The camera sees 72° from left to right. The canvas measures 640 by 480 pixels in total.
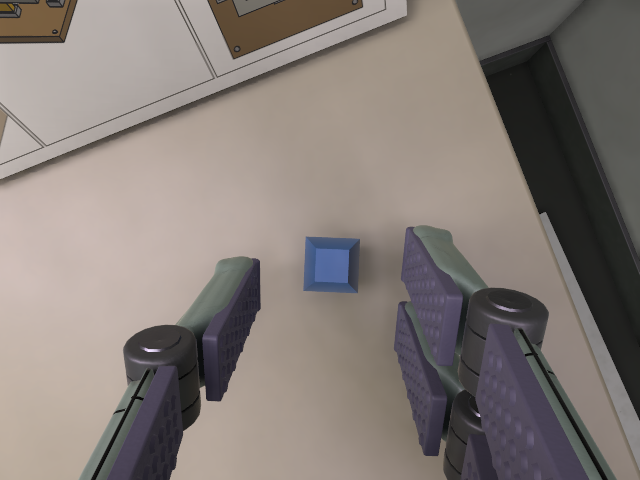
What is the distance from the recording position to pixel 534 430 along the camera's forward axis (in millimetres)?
57

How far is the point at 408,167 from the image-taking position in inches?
7.89

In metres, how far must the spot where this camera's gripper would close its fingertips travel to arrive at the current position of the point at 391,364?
0.08

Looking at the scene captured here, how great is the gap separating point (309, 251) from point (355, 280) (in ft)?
0.06

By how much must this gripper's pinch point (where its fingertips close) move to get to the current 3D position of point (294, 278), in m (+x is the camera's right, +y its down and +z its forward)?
(-0.014, -0.004, 0.071)

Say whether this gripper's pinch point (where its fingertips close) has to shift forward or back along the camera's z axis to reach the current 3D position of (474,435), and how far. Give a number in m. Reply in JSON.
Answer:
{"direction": "back", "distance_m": 0.038}

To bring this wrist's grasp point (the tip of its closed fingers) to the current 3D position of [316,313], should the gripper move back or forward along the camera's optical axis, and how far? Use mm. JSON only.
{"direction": "forward", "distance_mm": 70}

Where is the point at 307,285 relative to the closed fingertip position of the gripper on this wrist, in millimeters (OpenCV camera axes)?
(-7, -7, 12)

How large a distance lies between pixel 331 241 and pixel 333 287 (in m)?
0.01

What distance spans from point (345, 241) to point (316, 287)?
0.02 metres

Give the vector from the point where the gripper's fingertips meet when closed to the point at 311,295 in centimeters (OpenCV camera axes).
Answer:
(-0.6, 0.4, 7.1)

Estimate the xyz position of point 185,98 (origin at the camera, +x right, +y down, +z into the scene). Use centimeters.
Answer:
(-6.0, -6.3, 19.5)

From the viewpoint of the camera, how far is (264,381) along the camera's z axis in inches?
7.81

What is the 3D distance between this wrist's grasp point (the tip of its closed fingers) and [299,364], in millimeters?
79

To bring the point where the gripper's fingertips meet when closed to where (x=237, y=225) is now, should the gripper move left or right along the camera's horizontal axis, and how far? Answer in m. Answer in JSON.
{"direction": "left", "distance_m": 0.040}

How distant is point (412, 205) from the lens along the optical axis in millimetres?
200

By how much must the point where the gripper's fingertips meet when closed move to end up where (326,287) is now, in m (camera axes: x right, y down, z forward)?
(-0.001, -0.006, 0.011)

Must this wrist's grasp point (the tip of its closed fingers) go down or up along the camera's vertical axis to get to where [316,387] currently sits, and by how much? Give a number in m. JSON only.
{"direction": "down", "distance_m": 0.045}

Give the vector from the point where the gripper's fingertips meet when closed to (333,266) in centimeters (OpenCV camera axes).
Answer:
(0.2, -1.3, 0.5)

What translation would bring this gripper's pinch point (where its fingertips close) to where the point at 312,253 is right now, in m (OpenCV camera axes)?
(-0.005, -0.017, 0.009)
